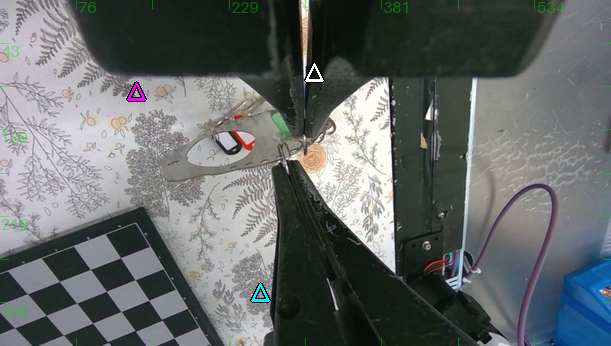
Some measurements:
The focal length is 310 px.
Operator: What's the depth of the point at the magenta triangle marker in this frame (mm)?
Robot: ~330 mm
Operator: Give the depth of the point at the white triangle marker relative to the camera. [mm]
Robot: ~74 mm
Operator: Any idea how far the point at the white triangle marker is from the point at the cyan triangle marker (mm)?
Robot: ~439 mm
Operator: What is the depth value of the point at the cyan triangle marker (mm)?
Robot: ~458 mm
